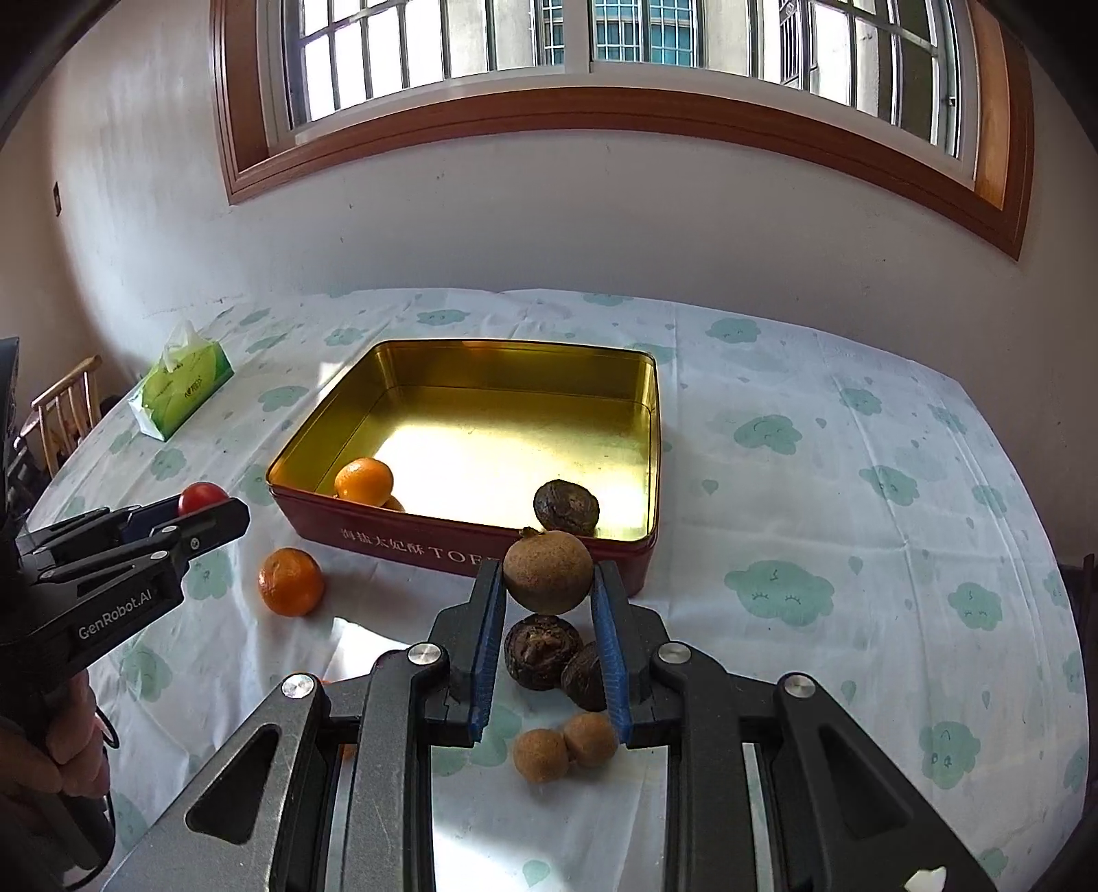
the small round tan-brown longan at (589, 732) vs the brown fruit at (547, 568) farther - The small round tan-brown longan
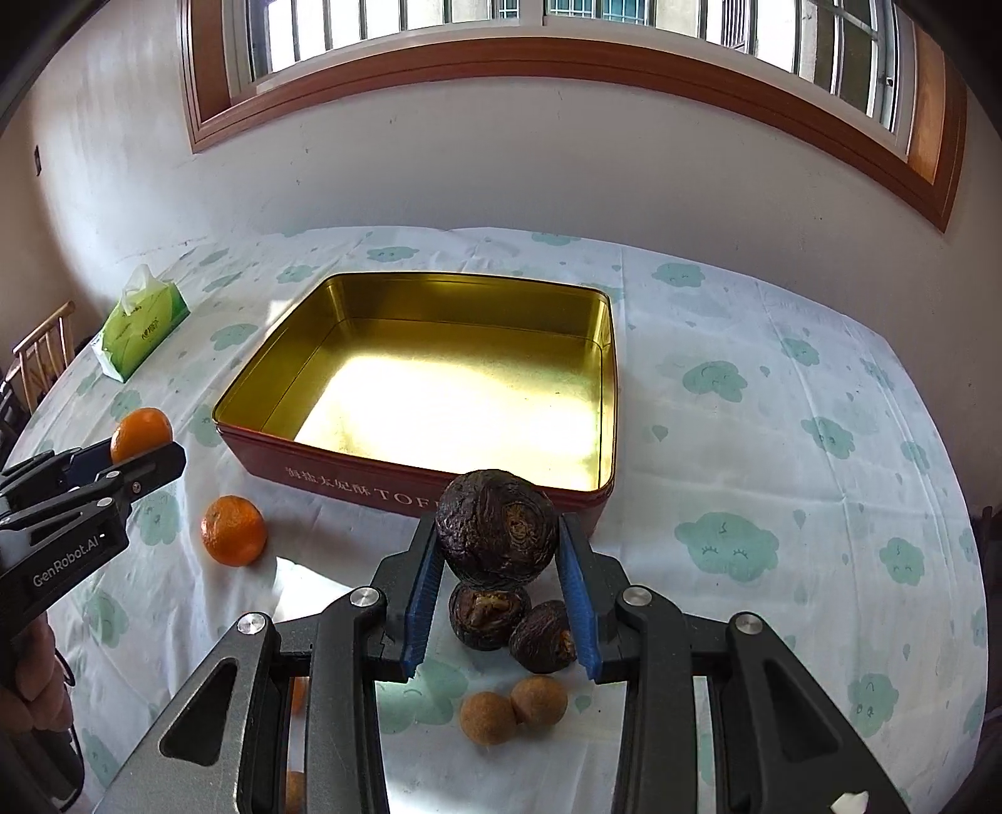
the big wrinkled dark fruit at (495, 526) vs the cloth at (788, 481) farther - The cloth
